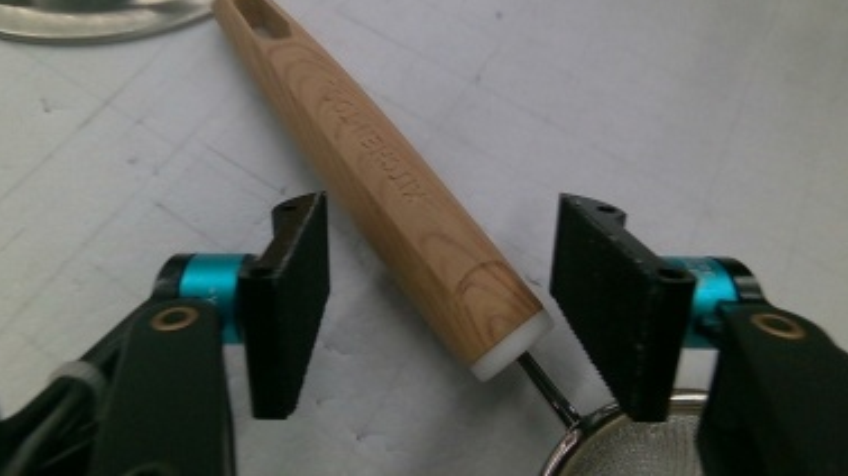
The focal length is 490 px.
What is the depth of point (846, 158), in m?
0.137
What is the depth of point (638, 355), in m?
0.070
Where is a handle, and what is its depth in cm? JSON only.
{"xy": [478, 306], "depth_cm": 9.4}
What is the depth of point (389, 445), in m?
0.100
